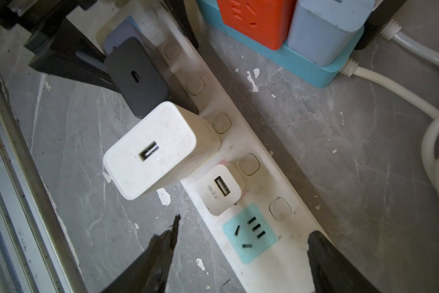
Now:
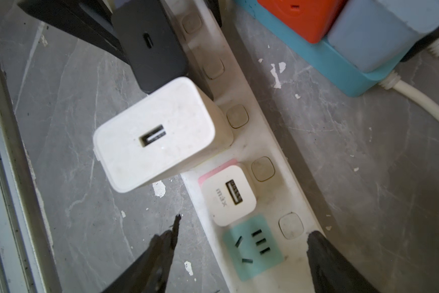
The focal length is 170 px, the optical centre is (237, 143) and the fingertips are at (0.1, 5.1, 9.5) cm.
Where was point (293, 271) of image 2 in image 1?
[287, 248]
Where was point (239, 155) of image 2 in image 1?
[228, 156]
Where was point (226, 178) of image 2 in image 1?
[214, 175]
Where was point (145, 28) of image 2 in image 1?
[132, 66]
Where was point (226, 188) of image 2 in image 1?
[215, 183]
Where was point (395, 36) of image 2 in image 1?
[333, 37]
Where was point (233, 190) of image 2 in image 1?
[222, 185]
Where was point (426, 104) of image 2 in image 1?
[385, 83]
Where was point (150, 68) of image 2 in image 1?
[140, 98]
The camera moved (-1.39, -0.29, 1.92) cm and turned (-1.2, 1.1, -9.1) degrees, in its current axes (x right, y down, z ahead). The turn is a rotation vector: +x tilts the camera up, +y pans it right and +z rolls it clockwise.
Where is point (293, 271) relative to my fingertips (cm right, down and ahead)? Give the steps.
Same point in image 1: (287, 248)
Lens distortion: small
Corrected for the turn = (287, 248) rotated by (1.2, -1.1, 9.1) degrees = (266, 249)
Parallax in x = 266 - 293 = -27 px
Pixels from centre = 266 - 237 = 29 px
Depth = (focal length × move right - pixels from centre × move ahead) / parallax = (170 × (-1.39) - 29 × 1.92) / (-27) = (-236.3 - 55.68) / (-27) = -291.98 / (-27) = 10.8 cm
Right of the camera ≈ 3.5 cm
Down from the camera ≈ 7.6 cm
From the fingertips = (right, down, depth) - fingertips = (3.5, 7.6, 10.8) - (0.1, 5.1, 9.5) = (3.4, 2.5, 1.3) cm
Between the fingers? no
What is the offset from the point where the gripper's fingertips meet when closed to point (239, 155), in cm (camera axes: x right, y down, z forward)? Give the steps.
Same point in image 1: (228, 156)
Lens distortion: small
Corrected for the turn = (228, 156) rotated by (1.2, -1.1, 9.1) degrees = (223, 151)
Parallax in x = 223 - 239 = -16 px
Pixels from centre = 223 - 237 = -14 px
Depth = (focal length × move right - pixels from centre × move ahead) / parallax = (170 × (-1.39) - (-14) × 1.92) / (-16) = (-236.3 - (-26.88)) / (-16) = -209.42 / (-16) = 13.1 cm
Right of the camera = (x - centre x) × depth / focal length = (239 - 237) × 13.1 / 170 = 0.2 cm
Down from the camera = (y - centre y) × depth / focal length = (155 - 143) × 13.1 / 170 = 0.9 cm
From the fingertips = (right, down, depth) - fingertips = (0.2, 0.9, 13.1) - (0.1, 5.1, 9.5) = (0.1, -4.2, 3.6) cm
Between the fingers? no
